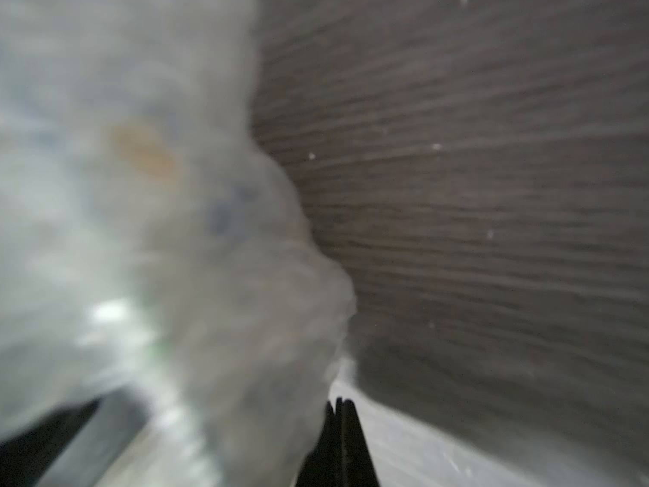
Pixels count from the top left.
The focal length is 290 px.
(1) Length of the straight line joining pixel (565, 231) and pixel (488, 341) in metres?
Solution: 0.029
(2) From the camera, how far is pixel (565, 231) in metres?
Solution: 0.050
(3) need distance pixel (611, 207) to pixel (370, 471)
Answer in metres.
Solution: 0.068
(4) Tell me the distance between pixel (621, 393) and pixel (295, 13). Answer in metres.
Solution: 0.102
